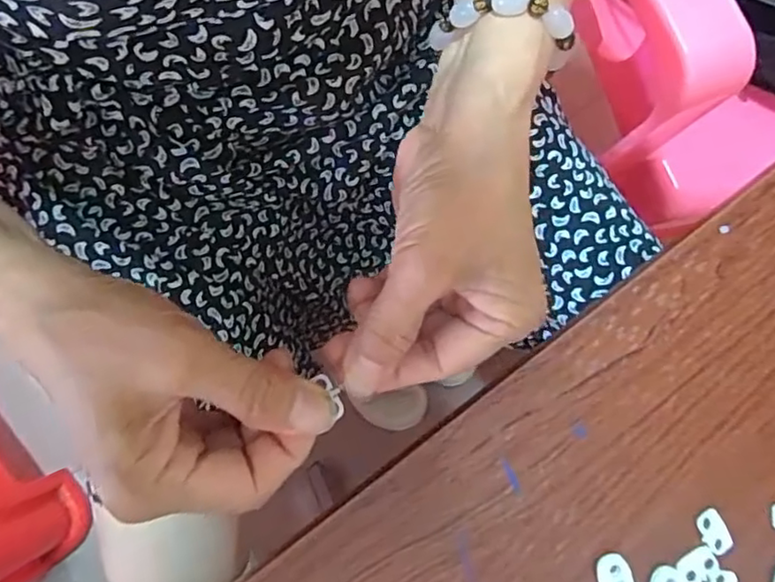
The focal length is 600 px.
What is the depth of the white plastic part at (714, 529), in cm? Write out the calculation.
Edges: (702, 512), (724, 555)
Actual size: about 2.3 cm
Apparent size = sqrt((724 - 702)^2 + (555 - 512)^2) = 48 px
Distance = focal length * actual size / apparent size = 600 * 2.3 / 48 = 28.8 cm
